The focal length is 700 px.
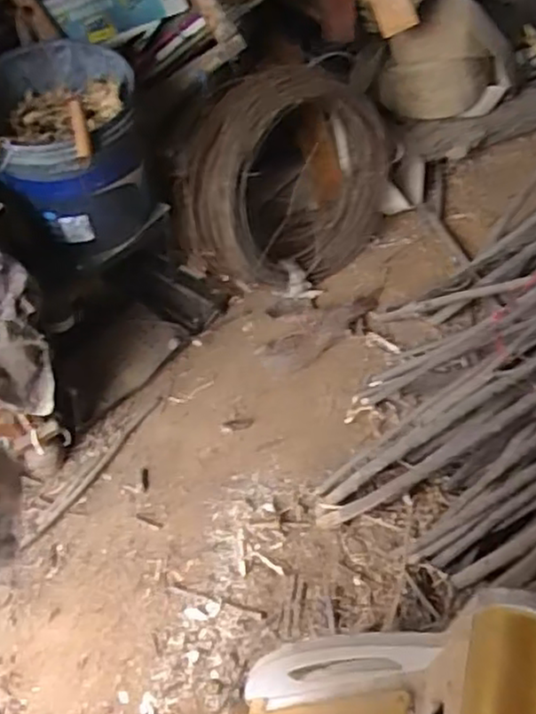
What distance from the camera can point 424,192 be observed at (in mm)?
2414

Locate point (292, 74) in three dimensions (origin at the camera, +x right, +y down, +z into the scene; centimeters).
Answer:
(6.1, -71.5, 171.7)

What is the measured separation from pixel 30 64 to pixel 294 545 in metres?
1.208

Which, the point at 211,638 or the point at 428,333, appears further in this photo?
the point at 428,333

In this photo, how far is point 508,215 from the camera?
6.893 feet

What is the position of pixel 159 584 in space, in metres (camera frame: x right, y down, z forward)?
(-0.234, 0.488, 1.575)

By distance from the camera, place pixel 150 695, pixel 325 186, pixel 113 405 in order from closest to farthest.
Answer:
pixel 150 695 → pixel 113 405 → pixel 325 186

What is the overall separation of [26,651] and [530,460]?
1.076 metres

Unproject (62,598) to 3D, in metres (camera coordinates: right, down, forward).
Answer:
(-0.438, 0.512, 1.567)

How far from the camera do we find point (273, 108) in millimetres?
1726

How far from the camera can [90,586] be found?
1.577 m

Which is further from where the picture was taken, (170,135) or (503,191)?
(503,191)

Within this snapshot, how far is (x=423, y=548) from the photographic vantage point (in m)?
1.510

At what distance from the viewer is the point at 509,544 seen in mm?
1433

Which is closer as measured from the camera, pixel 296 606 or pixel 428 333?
pixel 296 606

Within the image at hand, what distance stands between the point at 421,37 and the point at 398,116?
35.6 cm

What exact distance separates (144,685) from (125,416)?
636 millimetres

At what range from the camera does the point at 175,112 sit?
69.56 inches

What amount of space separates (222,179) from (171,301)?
1.505 feet

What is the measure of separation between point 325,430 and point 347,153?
843mm

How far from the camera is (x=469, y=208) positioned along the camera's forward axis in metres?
2.371

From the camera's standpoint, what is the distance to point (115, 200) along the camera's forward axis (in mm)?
1488

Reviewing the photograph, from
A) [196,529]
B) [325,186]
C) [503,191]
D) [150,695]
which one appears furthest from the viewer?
[503,191]
